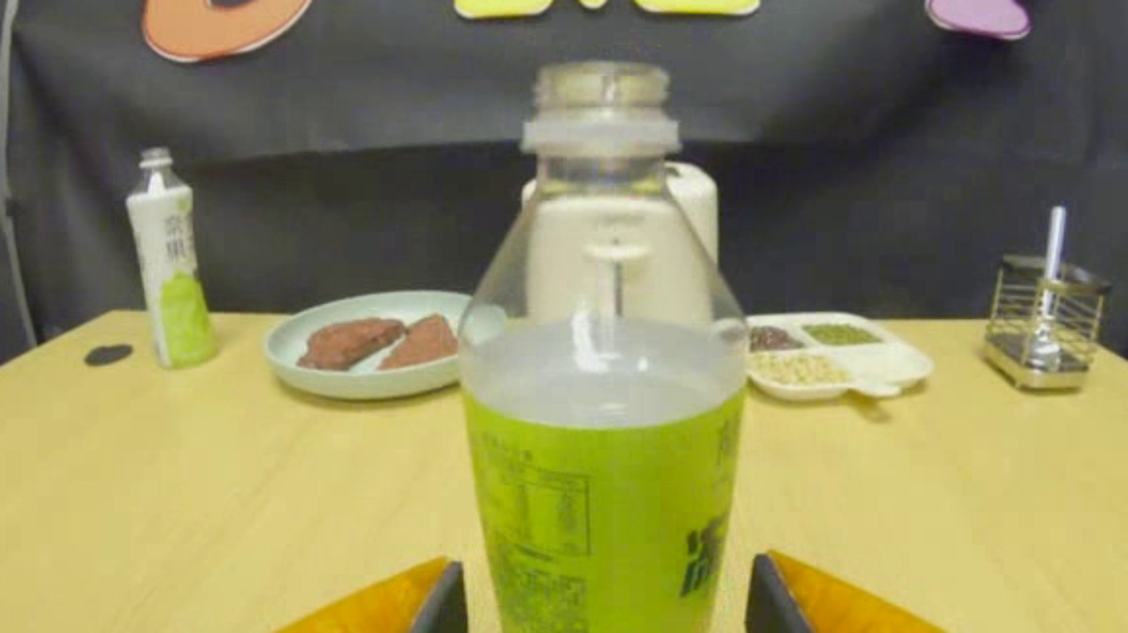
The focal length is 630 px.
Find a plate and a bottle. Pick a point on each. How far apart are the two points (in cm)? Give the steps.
Plate: pixel (359, 384), depth ≈ 40.7 cm
Bottle: pixel (602, 326), depth ≈ 11.6 cm
Gap across the image ≈ 18.1 cm
Depth gap = 40.7 - 11.6 = 29.1 cm
Straight-line distance = sqrt(gap across the image^2 + depth gap^2) = sqrt(18.1^2 + 29.1^2) = 34.3 cm
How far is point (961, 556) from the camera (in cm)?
24.3
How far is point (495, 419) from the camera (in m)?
0.117
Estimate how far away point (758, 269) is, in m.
0.676
